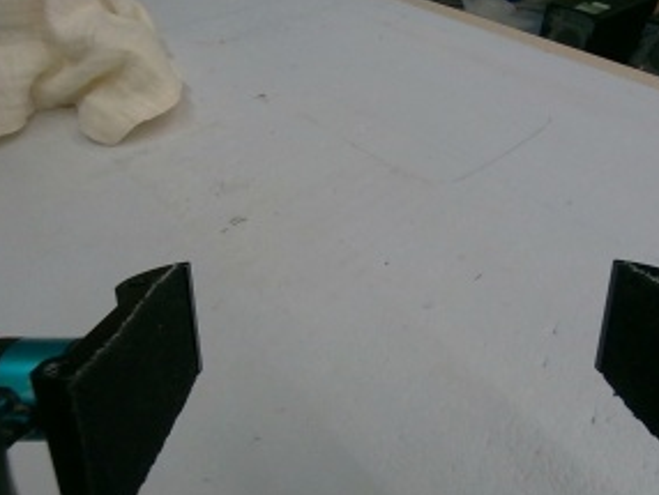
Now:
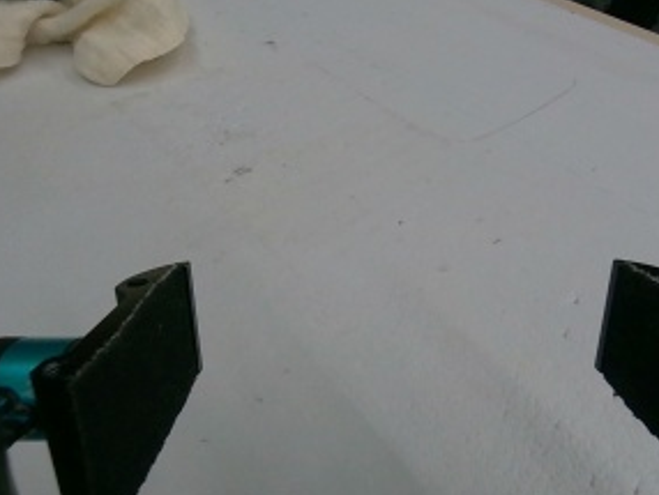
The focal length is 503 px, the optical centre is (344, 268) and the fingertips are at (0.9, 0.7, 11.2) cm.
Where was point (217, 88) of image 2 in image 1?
[213, 143]
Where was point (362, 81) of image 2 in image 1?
[349, 129]
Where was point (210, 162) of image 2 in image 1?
[208, 213]
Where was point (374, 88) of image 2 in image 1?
[360, 135]
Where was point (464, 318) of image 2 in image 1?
[448, 353]
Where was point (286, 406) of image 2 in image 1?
[281, 442]
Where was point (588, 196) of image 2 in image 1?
[565, 229]
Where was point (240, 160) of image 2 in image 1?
[235, 210]
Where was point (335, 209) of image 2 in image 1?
[325, 253]
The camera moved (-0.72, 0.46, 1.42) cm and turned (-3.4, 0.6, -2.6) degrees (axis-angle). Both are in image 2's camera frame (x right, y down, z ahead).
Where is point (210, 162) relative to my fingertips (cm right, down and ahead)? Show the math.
In image 1: (208, 213)
Lens distortion: small
Without the rotation = (208, 213) rotated by (3.4, -0.6, 2.6) degrees = (204, 176)
Disparity in y = 176 - 162 = 14 px
Pixels from centre = 176 - 268 = -92 px
Depth = (focal length * move down - pixels from centre * move ahead) / disparity = (503 * 0.46 - (-92) * 1.42) / 14 = (231.38 - (-130.64)) / 14 = 362.02 / 14 = 25.9 cm
Right of the camera = (x - centre x) * depth / focal length = (210 - 344) * 25.9 / 503 = -6.9 cm
Down from the camera = (y - centre y) * depth / focal length = (162 - 268) * 25.9 / 503 = -5.5 cm
Offset = (right, down, depth) - fingertips = (-6.9, -5.5, 25.9) - (0.9, 0.7, 11.2) = (-7.8, -6.2, 14.7) cm
Would the fingertips close on that exact spot? no
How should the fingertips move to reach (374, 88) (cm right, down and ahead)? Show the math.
In image 1: (360, 135)
Lens distortion: small
Without the rotation = (360, 135) rotated by (3.4, -0.6, 2.6) degrees = (362, 103)
Disparity in y = 103 - 88 = 15 px
Pixels from centre = 103 - 268 = -165 px
Depth = (focal length * move down - pixels from centre * move ahead) / disparity = (503 * 0.46 - (-165) * 1.42) / 15 = (231.38 - (-234.3)) / 15 = 465.68 / 15 = 31.0 cm
Right of the camera = (x - centre x) * depth / focal length = (374 - 344) * 31.0 / 503 = 1.8 cm
Down from the camera = (y - centre y) * depth / focal length = (88 - 268) * 31.0 / 503 = -11.1 cm
Offset = (right, down, depth) - fingertips = (1.8, -11.1, 31.0) - (0.9, 0.7, 11.2) = (0.9, -11.8, 19.8) cm
Would the fingertips close on that exact spot? no
